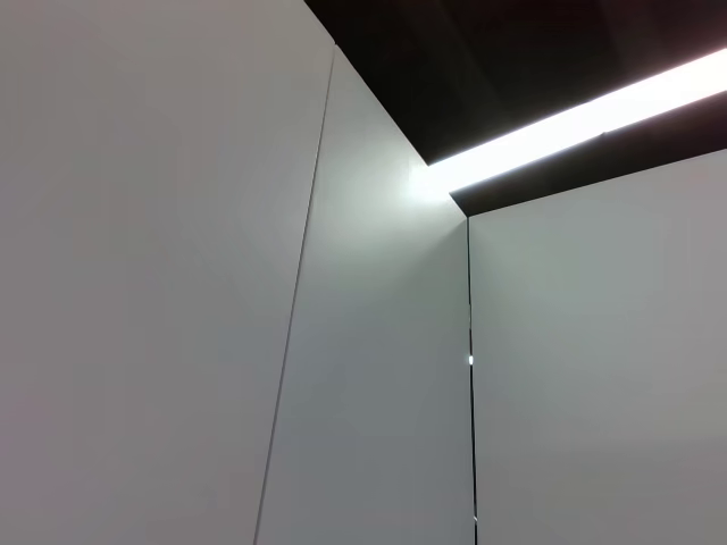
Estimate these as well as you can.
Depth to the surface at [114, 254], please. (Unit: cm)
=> 49.4 cm
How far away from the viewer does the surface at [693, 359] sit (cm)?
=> 85.6 cm
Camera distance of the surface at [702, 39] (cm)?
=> 242.6 cm
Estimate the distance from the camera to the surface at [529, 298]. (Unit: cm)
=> 105.0 cm
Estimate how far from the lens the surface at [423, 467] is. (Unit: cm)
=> 83.3 cm
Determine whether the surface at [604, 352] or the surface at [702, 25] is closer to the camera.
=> the surface at [604, 352]
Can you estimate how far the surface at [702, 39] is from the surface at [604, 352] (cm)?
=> 196.2 cm
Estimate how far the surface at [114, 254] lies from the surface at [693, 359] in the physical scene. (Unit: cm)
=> 69.8 cm
